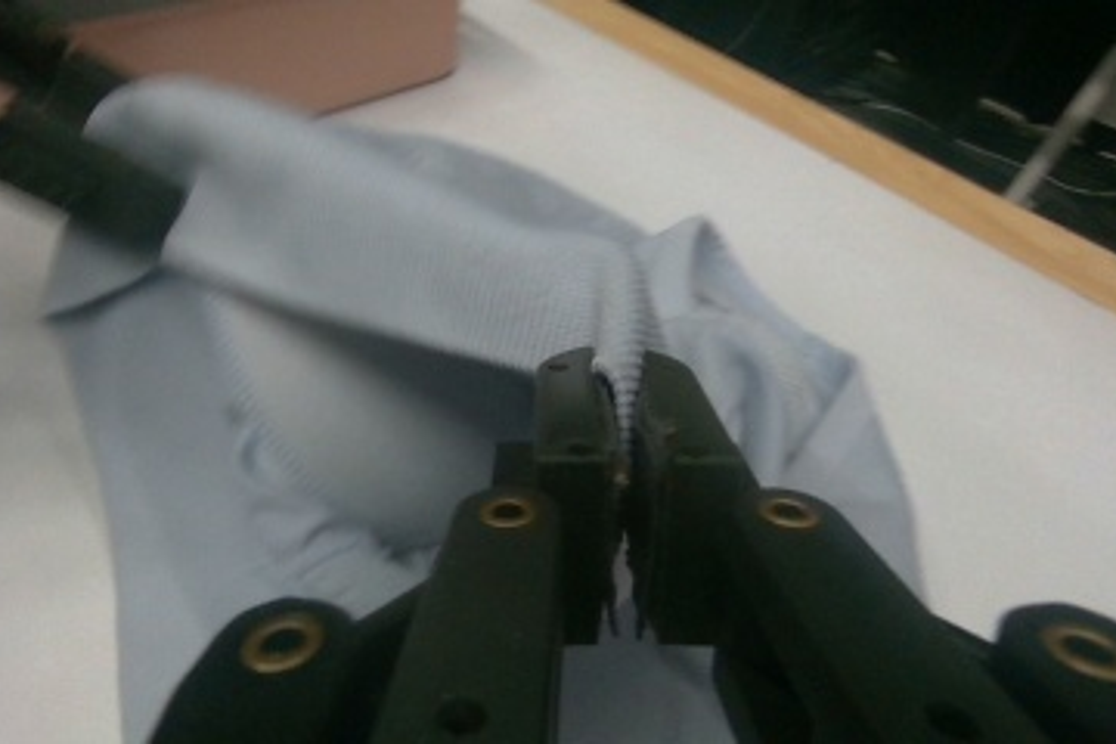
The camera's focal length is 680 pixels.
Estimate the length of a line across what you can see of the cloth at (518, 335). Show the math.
Real size ≈ 25.6 cm
Edge pixels: (87, 422), (753, 288)
Size in pixels = √((753 - 87)² + (422 - 288)²) = 679 px
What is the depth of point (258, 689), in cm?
5.1
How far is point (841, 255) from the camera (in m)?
0.339
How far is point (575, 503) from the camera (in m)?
0.078
